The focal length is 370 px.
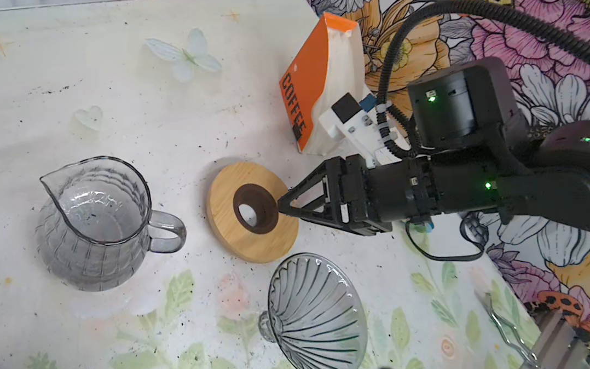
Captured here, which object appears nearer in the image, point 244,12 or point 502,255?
point 244,12

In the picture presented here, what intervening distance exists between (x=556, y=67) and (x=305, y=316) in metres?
0.51

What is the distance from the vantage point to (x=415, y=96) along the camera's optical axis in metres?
0.37

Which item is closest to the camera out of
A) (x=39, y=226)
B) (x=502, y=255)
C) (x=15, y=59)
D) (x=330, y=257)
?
(x=39, y=226)

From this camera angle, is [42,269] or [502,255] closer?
[42,269]

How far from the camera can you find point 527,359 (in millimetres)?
648

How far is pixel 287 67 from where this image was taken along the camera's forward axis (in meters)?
0.65

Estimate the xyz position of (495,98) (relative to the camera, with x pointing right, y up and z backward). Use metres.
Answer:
(0.145, 0.062, -0.337)

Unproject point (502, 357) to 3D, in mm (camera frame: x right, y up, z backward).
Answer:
(278, -228, -626)

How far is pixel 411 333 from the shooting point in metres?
0.55

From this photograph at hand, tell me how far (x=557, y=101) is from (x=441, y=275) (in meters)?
0.29

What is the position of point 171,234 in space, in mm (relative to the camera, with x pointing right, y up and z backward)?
(-141, -53, -400)

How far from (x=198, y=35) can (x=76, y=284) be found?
0.40 m

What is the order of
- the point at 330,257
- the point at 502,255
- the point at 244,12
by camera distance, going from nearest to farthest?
the point at 330,257 < the point at 244,12 < the point at 502,255

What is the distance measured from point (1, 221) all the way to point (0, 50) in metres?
0.20

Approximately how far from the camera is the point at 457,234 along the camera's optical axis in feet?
2.29

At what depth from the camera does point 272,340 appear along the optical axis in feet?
1.37

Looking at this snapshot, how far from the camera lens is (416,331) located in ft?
1.81

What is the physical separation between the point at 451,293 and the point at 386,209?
0.909 feet

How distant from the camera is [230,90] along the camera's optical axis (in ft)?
1.80

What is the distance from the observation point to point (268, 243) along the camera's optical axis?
0.44 metres

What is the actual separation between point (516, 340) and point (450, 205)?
37.0 cm

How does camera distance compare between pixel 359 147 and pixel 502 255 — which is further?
pixel 502 255
